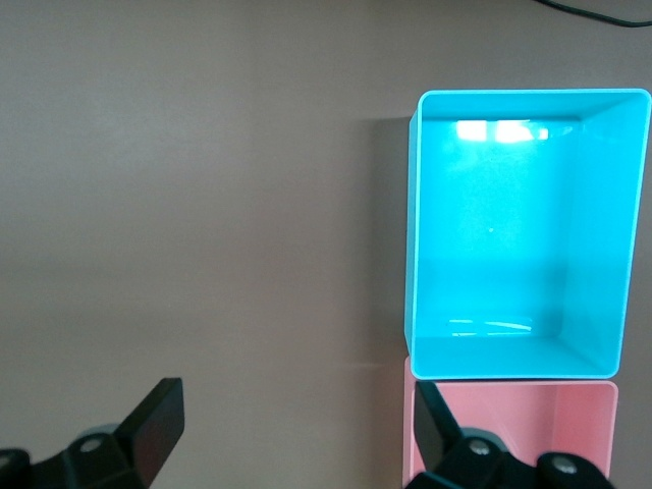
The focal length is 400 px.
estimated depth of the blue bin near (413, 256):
18 inches.
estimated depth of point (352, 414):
22 inches.
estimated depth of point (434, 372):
18 inches.
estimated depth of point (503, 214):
21 inches.
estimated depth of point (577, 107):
18 inches.
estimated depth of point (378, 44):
19 inches.
